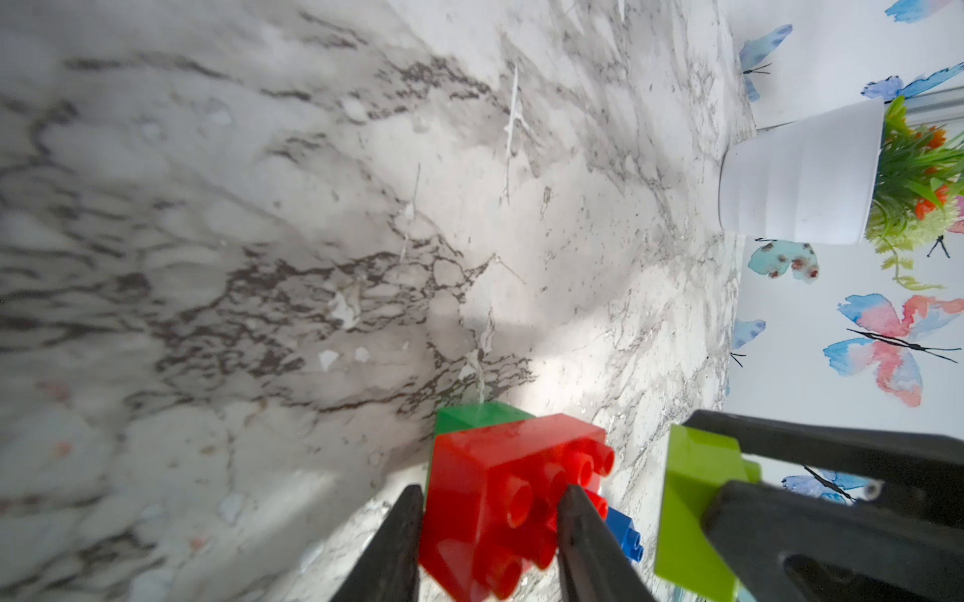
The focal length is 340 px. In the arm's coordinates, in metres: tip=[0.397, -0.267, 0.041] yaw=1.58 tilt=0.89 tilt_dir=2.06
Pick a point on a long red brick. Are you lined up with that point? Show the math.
Long red brick: pixel (501, 468)
Spot straight below the gripper: (486, 498)
Offset right in the image ≈ -0.010 m (measured parallel to the ground, though from here the point appears right of the landing spot)
Offset up in the image ≈ 0.018 m
Image right, in the arm's axes = (cos(yaw), sin(yaw)) = (cos(1.58), sin(1.58)) = (-0.009, 1.000)
Image up, in the arm's axes = (-sin(yaw), cos(yaw)) = (-1.000, -0.009)
Move = offset right · image right + offset up · image up = -0.010 · (-0.009, 1.000) + 0.018 · (-1.000, -0.009) = (-0.018, -0.010) m
Target = tip + move = (0.397, -0.267) + (-0.018, -0.010) = (0.379, -0.277) m
Distance to move = √((-0.018)² + (-0.010)²) = 0.021 m
Lined up (within 0.02 m)? 0.021 ≥ 0.02, so no
